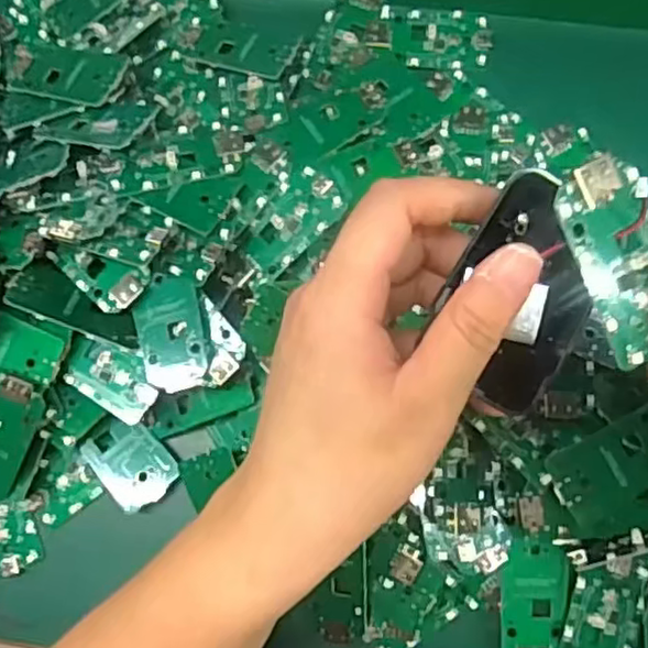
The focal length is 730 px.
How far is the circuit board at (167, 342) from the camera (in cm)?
33.2
